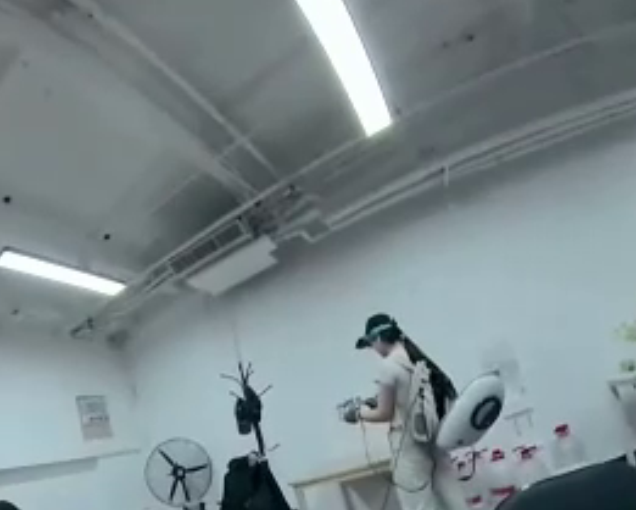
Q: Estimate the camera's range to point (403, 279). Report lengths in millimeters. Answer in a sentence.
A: The distance from the camera to point (403, 279) is 3380 mm.
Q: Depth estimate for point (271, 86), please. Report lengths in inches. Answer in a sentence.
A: From where the picture was taken, point (271, 86) is about 115.4 in away.
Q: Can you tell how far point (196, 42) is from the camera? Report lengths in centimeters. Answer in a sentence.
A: Point (196, 42) is at a depth of 239.8 cm.
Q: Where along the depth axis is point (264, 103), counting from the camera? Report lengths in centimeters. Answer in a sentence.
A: The range from the camera to point (264, 103) is 303.1 cm.
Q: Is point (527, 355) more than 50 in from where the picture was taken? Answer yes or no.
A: Yes.
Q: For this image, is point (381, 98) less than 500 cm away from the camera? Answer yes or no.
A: Yes.
